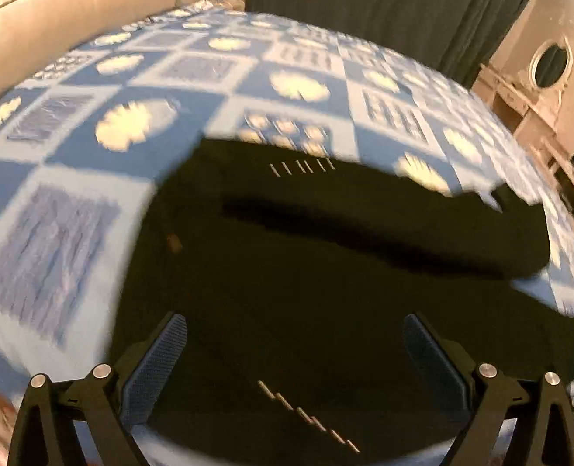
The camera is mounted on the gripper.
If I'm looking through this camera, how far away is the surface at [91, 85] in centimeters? 38.0 centimeters
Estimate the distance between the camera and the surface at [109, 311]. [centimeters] 17.8 centimeters
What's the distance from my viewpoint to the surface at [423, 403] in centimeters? 17.3 centimeters
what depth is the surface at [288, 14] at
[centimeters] 203.9 centimeters
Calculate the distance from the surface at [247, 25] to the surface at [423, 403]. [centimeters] 121.6 centimeters
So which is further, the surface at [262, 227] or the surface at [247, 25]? the surface at [247, 25]
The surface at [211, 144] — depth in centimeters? 28.3 centimeters
